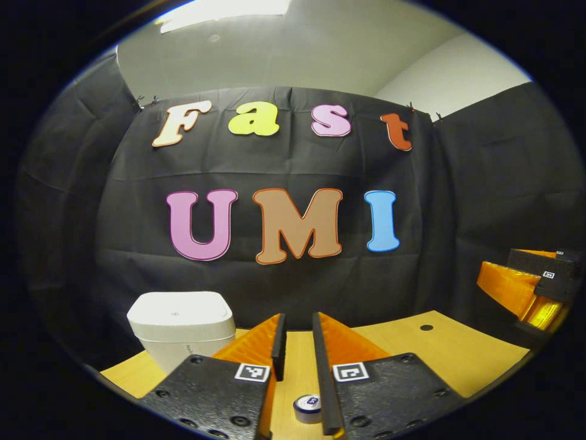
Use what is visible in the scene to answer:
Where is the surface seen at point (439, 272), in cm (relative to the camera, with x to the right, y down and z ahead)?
(66.4, 27.3, 66.3)

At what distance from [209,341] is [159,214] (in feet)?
2.14

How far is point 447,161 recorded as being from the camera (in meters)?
0.67

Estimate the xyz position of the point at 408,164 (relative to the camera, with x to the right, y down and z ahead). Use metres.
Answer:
(0.517, -0.290, 0.727)

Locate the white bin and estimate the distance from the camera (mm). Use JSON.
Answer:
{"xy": [180, 330], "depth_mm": 213}

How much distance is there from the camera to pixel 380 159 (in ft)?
2.37

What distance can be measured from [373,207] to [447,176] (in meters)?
0.46

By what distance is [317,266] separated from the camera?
0.70 m

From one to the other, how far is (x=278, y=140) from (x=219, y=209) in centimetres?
39.3

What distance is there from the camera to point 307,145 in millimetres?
738

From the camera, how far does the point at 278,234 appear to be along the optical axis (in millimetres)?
680

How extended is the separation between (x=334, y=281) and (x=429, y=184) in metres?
0.64

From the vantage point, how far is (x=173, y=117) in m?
0.71

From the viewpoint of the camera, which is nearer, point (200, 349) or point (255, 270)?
point (200, 349)

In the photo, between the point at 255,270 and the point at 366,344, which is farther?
the point at 255,270

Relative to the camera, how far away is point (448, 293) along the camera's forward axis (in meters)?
0.65

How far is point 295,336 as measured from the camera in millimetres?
604

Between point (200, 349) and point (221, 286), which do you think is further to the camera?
point (221, 286)

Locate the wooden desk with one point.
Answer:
(459, 354)
